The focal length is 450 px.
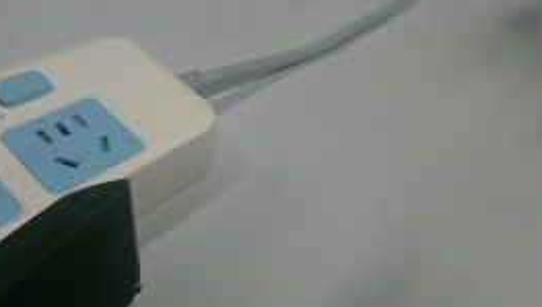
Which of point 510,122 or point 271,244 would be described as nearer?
point 271,244

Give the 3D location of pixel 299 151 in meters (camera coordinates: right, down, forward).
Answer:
(0.014, -0.001, 0.213)

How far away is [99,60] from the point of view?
191 mm

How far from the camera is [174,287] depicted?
0.160 metres

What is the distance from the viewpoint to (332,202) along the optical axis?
0.642ft

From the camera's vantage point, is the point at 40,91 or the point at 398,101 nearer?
the point at 40,91

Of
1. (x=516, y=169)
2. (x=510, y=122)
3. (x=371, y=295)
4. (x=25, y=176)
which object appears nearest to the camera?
(x=25, y=176)

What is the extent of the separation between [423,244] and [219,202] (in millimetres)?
89

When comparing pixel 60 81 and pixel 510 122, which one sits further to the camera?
pixel 510 122

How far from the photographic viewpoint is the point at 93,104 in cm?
17.3

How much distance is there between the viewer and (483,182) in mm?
218

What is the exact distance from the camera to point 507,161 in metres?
0.232

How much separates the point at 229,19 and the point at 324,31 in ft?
0.196

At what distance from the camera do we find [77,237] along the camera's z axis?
0.071 m

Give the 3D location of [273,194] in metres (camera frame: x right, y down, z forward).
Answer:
(0.001, 0.018, 0.194)

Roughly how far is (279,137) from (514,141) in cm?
13.7

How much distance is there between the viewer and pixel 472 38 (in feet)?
1.028

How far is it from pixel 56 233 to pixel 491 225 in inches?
7.45

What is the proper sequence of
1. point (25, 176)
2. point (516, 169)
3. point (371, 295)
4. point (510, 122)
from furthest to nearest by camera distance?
point (510, 122) → point (516, 169) → point (371, 295) → point (25, 176)

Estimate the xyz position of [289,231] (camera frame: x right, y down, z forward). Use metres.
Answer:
(0.008, 0.032, 0.182)

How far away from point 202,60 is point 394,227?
134mm

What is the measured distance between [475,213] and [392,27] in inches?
6.00

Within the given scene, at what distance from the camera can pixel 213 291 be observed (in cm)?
16.1
